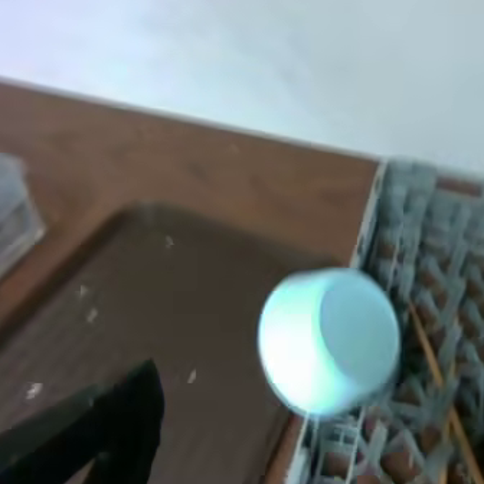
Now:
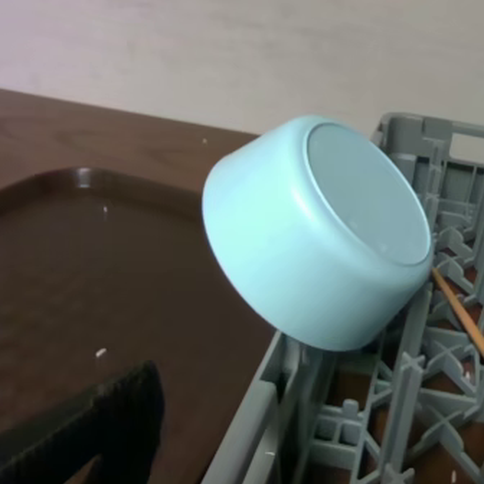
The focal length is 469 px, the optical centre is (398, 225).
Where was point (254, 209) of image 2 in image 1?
[291, 359]
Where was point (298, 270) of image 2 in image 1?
[317, 391]
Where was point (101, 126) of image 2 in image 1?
[145, 136]
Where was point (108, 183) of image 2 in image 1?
[167, 213]
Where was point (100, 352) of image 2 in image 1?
[191, 377]
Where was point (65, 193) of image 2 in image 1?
[137, 223]
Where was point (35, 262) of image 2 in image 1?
[132, 298]
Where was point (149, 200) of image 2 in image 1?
[199, 229]
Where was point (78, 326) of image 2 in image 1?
[174, 354]
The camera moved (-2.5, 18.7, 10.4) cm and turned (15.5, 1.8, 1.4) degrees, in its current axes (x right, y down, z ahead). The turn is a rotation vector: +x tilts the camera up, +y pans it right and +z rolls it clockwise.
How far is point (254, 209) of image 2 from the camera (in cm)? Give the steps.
In image 1: (291, 359)
Lens distortion: small
Corrected for the turn = (291, 359) rotated by (-15.5, -1.8, -1.4) degrees = (266, 517)
Parallax in y = 517 − 209 = 308 px
Pixels from centre = 517 − 225 = 292 px
Depth = (focal length × move down − pixels from centre × move ahead) ÷ parallax = (469 × 18.7 − 292 × 10.4) ÷ 308 = (8770.3 − 3036.8) ÷ 308 = 5733.5 ÷ 308 = 18.6 cm
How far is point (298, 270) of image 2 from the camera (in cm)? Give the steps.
In image 1: (317, 391)
Lens distortion: small
Corrected for the turn = (317, 391) rotated by (-15.5, -1.8, -1.4) degrees = (295, 558)
Parallax in y = 558 − 270 = 288 px
Pixels from centre = 558 − 225 = 333 px
Depth = (focal length × move down − pixels from centre × move ahead) ÷ parallax = (469 × 18.7 − 333 × 10.4) ÷ 288 = (8770.3 − 3463.2) ÷ 288 = 5307.1 ÷ 288 = 18.4 cm
